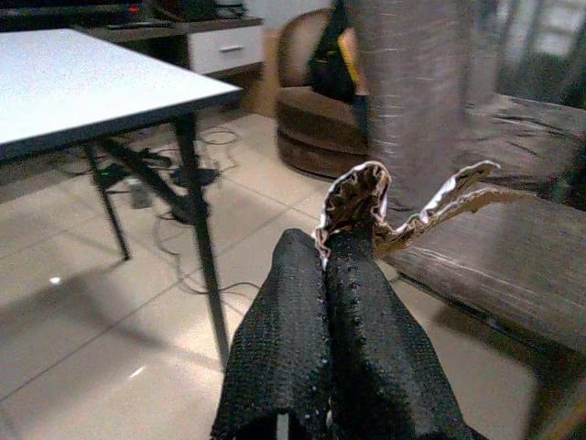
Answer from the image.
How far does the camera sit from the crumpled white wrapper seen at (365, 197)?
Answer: 0.097 m
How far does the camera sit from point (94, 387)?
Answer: 0.900 m
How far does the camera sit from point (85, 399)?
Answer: 0.878 m
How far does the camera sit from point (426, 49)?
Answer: 0.709 m
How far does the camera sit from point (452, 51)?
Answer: 0.803 m
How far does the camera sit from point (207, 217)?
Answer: 0.658 m
